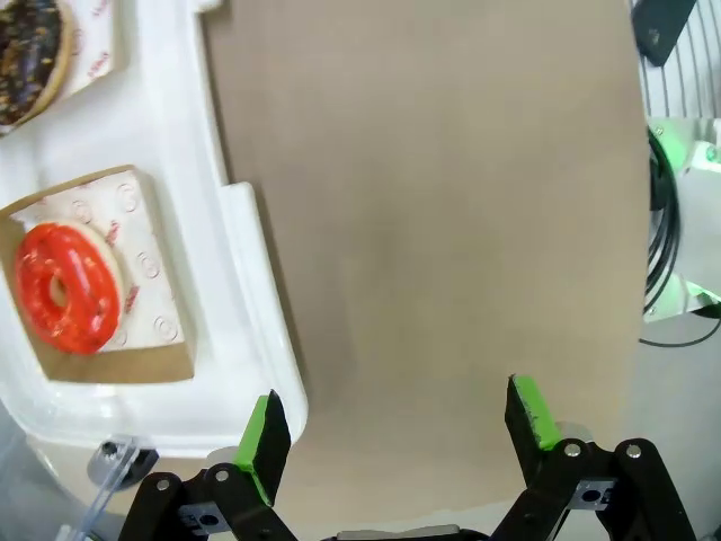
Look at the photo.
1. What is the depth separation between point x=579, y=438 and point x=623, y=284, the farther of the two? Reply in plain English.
Relative to point x=579, y=438, point x=623, y=284 is further back by 14.9 centimetres.
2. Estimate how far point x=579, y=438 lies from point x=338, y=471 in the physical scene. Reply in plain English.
The direct distance between point x=338, y=471 and point x=579, y=438 works out to 24.6 centimetres.
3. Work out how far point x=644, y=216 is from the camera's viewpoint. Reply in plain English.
Seen from the camera, point x=644, y=216 lies at a depth of 22.8 centimetres.
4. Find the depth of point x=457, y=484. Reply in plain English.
From the viewpoint of this photo, point x=457, y=484 is 30.9 centimetres away.
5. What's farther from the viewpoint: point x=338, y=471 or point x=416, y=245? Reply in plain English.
Of point x=338, y=471 and point x=416, y=245, the one farther from the camera is point x=338, y=471.
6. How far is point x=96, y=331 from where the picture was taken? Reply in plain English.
Relative to the camera, point x=96, y=331 sits at a depth of 21.8 centimetres.
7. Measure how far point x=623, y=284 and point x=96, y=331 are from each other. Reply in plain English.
Going straight from point x=623, y=284 to point x=96, y=331 covers 35.2 centimetres.
